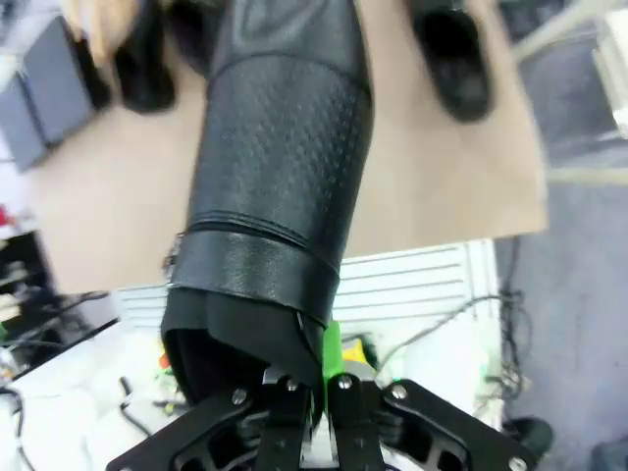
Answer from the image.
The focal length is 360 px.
**Question:** If I'm looking through this camera, how far away is the spot at pixel (x=539, y=92)? Tell me briefly.
**Answer:** Looks like 97.9 cm.

**Question:** Which one is more distant from the lens: the spot at pixel (x=193, y=423) or the spot at pixel (x=266, y=337)? Tell me briefly.
**Answer:** That would be the spot at pixel (x=266, y=337).

**Question:** Tell me the distance between the camera and the spot at pixel (x=395, y=279). Tell me briefly.
**Answer:** It's roughly 63.4 cm from the lens.

**Question:** Quick one: depth of the spot at pixel (x=545, y=305)? Tell me briefly.
**Answer:** Estimated at 118.3 cm.

**Question:** Compute the norm of the vector from the spot at pixel (x=545, y=305) to the spot at pixel (x=193, y=423). Tell me briefly.
**Answer:** Approximately 145.9 cm.

**Question:** Quick check: how far is the spot at pixel (x=266, y=337) from the spot at pixel (x=395, y=279)? Tell me briefly.
**Answer:** Straight line: 55.3 cm.

